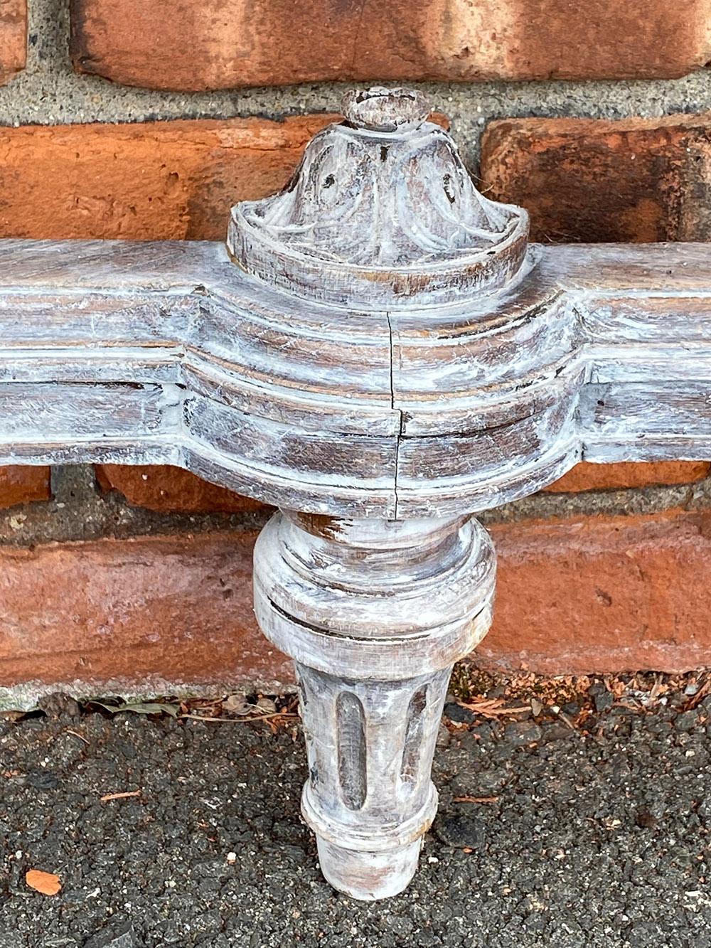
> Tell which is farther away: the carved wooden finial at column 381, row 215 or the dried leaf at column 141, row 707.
I'd go with the dried leaf.
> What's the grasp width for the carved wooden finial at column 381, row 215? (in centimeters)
8.5 centimeters, roughly.
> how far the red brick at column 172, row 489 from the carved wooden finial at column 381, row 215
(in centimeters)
They're about 20.1 centimeters apart.
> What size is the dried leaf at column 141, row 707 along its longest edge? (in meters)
close to 0.036 meters
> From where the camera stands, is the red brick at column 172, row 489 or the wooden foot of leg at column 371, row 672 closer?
It looks like the wooden foot of leg is nearer.
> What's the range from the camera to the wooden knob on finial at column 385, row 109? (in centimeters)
Looks like 54.9 centimeters.
